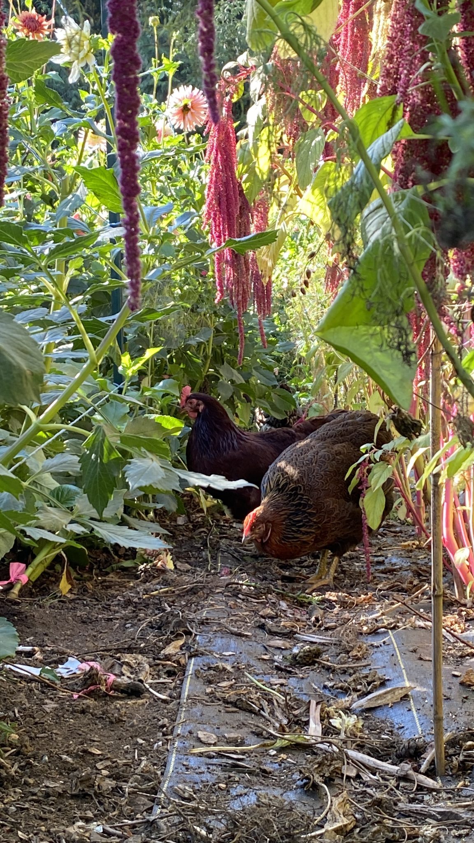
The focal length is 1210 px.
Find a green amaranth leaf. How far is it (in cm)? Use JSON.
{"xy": [362, 181], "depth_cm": 145.0}
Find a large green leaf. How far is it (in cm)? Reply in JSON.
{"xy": [380, 297], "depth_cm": 143.0}
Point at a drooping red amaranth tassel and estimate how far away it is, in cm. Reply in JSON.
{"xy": [222, 196], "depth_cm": 251.9}
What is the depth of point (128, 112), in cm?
123.7
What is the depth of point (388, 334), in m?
1.437
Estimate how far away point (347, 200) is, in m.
1.462
